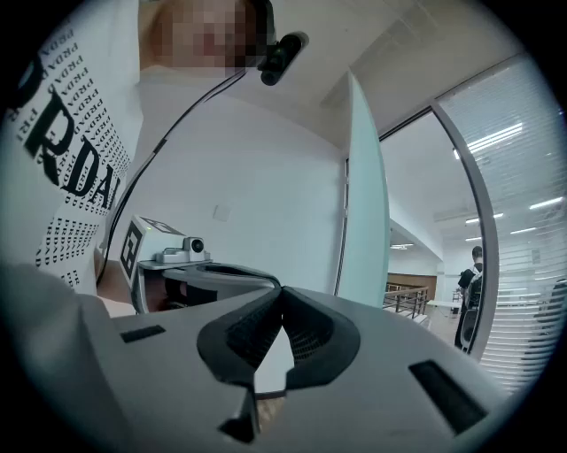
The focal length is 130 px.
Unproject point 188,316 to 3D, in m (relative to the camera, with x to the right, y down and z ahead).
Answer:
(-0.052, 0.050, 0.055)

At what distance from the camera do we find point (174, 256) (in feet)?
0.388

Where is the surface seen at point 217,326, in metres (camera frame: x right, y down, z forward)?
(-0.033, 0.050, 0.052)

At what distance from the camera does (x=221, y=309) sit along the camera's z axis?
6.9 cm

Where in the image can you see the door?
(366,203)

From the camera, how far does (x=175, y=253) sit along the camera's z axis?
12.1cm

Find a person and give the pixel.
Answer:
(470, 287)

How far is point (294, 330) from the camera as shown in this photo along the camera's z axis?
0.091 m

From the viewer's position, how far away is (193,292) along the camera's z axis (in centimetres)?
8.8

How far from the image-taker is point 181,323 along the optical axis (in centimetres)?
4.8

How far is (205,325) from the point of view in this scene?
51 mm

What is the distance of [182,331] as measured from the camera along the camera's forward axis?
0.140 feet
